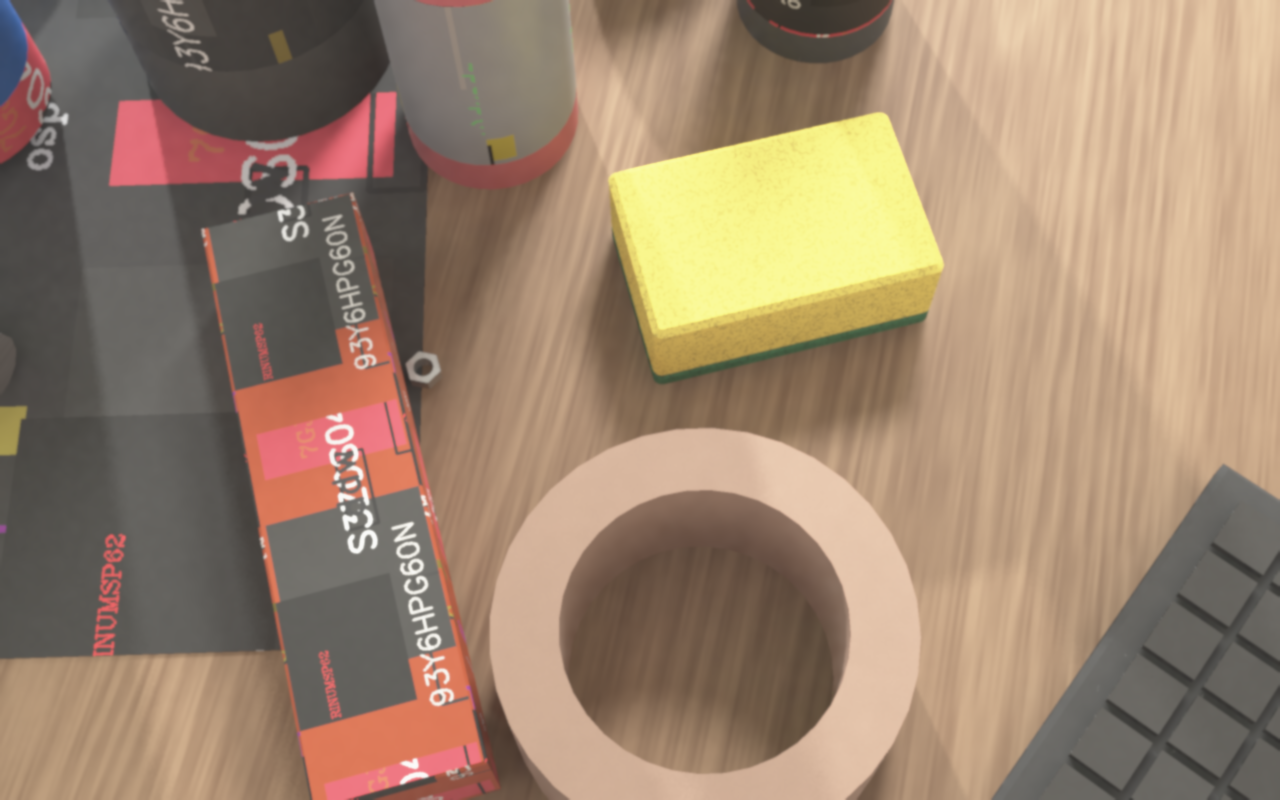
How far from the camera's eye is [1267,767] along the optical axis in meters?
0.434

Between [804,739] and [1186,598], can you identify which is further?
[1186,598]

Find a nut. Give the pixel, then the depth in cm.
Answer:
(422, 361), 50.1 cm

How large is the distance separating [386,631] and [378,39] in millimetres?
209

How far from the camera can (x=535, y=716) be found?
1.348ft

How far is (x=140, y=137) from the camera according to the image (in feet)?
1.767

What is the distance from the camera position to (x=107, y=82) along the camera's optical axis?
54.8cm

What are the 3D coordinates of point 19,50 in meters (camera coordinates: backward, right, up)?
(-0.512, -0.197, 0.111)

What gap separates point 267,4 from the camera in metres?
0.476

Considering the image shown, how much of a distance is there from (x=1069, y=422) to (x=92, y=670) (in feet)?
0.982

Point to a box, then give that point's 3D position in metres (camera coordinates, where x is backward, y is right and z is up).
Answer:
[345, 512], at (-0.443, -0.081, -0.031)

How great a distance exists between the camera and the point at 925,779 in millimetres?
450

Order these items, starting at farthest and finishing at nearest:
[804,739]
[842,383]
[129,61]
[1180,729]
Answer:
[129,61], [842,383], [1180,729], [804,739]

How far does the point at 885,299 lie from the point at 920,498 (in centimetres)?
6.1

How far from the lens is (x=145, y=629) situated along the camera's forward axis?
47.1 centimetres

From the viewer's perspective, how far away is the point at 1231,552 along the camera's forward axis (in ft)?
1.502

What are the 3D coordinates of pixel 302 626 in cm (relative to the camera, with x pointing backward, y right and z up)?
(-43.0, -9.0, -6.0)

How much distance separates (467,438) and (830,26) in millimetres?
180
